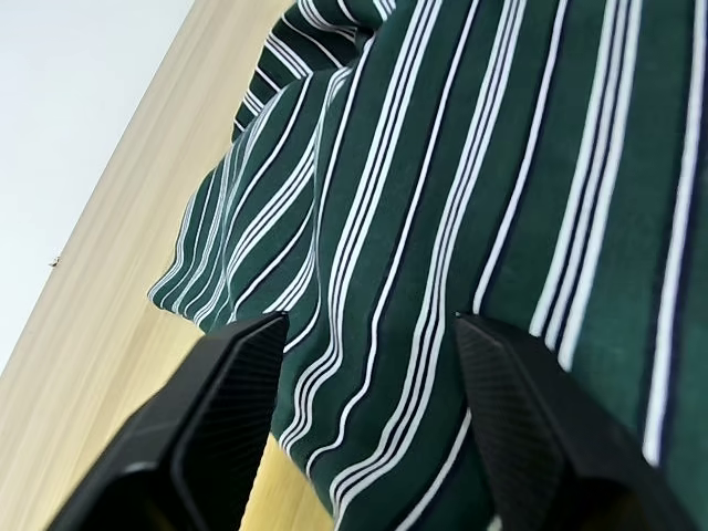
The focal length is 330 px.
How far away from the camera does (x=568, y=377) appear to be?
2.43 inches

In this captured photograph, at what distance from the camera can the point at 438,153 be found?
0.113 m

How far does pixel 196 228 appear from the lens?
0.246 m

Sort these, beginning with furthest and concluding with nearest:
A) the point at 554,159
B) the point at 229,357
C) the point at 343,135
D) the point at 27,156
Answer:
the point at 27,156 → the point at 343,135 → the point at 554,159 → the point at 229,357

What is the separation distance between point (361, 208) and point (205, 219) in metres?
0.158

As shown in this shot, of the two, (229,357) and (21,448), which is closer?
(229,357)

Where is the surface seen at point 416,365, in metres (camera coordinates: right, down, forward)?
(0.018, 0.024, 0.105)

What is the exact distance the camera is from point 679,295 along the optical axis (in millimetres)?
74

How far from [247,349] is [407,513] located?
0.065m

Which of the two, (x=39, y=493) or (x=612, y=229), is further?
(x=39, y=493)

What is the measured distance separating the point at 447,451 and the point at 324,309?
0.065m

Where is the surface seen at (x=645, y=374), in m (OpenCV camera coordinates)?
(0.062, 0.019, 0.073)

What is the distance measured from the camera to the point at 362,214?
12.6 cm

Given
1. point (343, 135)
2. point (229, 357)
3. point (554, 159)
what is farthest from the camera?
point (343, 135)

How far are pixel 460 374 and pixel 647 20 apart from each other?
4.28 inches

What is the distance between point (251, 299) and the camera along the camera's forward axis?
159mm

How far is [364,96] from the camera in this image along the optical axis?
0.134 metres

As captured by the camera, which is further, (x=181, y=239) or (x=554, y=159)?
(x=181, y=239)

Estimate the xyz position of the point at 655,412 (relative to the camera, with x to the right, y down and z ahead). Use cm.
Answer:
(6.2, 2.6, 7.0)

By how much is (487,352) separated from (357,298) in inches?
2.16

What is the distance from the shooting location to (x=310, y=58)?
0.686 feet

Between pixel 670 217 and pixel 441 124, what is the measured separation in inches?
2.75

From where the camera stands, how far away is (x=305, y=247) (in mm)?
151
